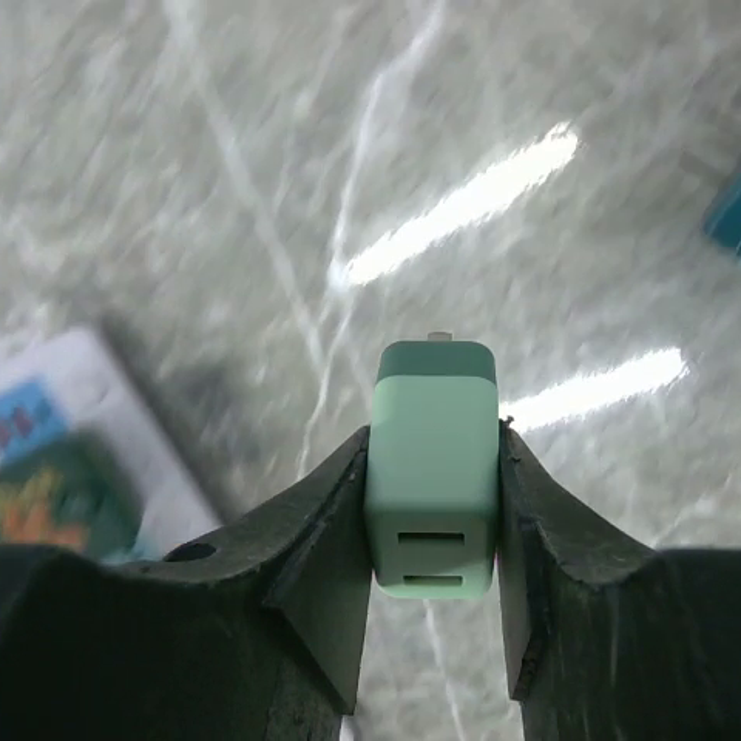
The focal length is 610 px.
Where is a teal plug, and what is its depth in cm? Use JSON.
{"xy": [431, 500], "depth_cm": 12.0}
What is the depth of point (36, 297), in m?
0.345
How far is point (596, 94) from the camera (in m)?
0.181
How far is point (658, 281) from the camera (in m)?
0.197
